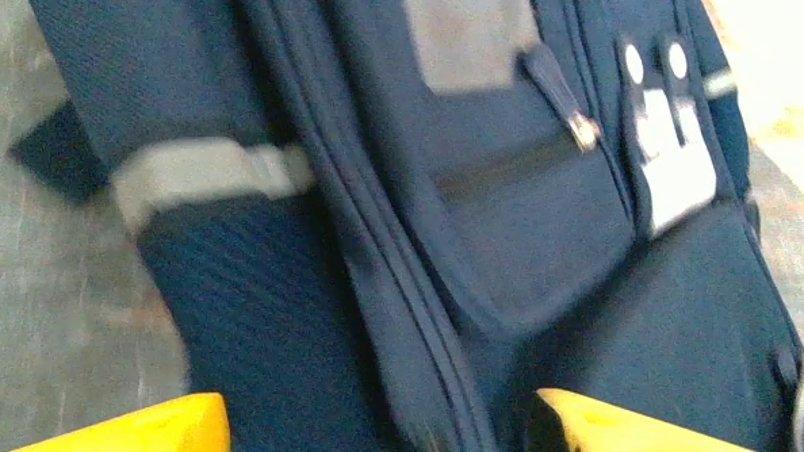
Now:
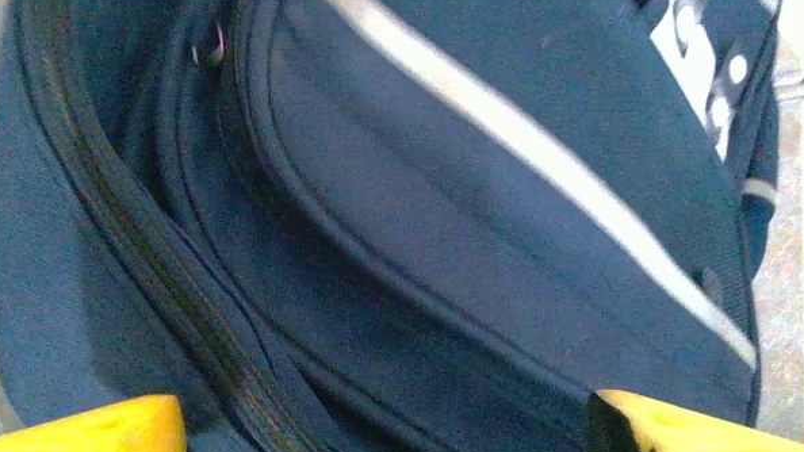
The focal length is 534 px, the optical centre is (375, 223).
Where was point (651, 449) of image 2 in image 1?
on the gripper
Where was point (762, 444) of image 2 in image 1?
on the gripper
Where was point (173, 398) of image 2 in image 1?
on the gripper
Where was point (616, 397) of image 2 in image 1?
on the gripper
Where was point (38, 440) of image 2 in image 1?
on the gripper
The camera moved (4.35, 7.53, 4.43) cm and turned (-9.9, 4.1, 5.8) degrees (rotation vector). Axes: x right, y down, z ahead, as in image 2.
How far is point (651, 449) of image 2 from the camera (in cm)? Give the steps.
Match in image 1: it moves with the camera, so can't triangulate
Depth ≈ 7.0 cm
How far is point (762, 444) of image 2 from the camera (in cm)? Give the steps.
Match in image 1: it moves with the camera, so can't triangulate
Depth ≈ 6.9 cm
